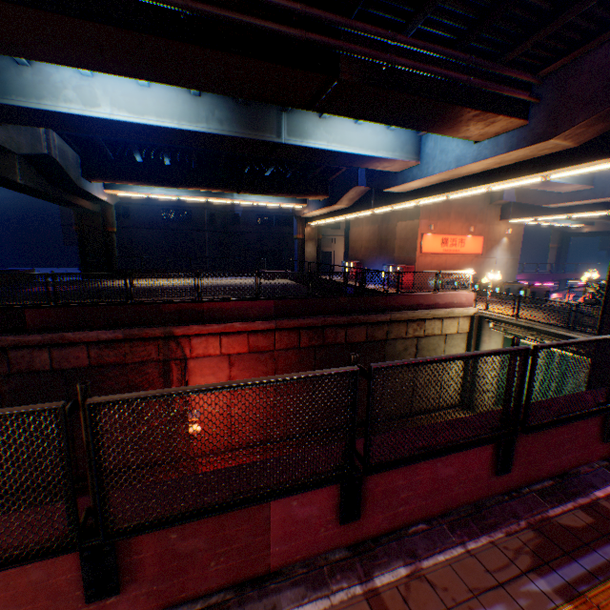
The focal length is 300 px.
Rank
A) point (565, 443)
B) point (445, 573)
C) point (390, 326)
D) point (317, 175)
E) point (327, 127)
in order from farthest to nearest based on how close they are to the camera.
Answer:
point (317, 175)
point (390, 326)
point (327, 127)
point (565, 443)
point (445, 573)

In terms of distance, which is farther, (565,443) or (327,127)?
(327,127)

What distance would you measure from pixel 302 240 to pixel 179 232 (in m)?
17.8

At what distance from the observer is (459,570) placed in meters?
3.27

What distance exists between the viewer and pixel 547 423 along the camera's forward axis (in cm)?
410

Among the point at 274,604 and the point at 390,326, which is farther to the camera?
the point at 390,326

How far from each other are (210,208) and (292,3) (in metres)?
38.7

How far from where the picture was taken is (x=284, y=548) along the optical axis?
126 inches

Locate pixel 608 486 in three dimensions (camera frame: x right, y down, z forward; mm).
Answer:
(4483, 2681, 4504)

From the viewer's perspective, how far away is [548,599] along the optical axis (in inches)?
119

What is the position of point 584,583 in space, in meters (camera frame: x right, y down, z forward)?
(2.90, 2.89, 3.16)

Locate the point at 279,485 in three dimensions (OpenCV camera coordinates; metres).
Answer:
(-0.23, 1.67, 2.82)

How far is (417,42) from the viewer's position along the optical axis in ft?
27.1

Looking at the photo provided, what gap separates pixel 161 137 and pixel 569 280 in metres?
39.3

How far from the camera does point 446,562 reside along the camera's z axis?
3348 mm

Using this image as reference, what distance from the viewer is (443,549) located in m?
3.50

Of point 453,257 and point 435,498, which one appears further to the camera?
point 453,257

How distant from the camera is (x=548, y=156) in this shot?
11.2 m

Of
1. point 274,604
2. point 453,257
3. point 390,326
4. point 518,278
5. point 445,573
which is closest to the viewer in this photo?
point 274,604

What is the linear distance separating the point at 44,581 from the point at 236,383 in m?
2.21

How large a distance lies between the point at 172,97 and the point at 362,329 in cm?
1267

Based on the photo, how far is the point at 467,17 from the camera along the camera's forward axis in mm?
8117

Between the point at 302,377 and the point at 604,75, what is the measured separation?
40.5ft
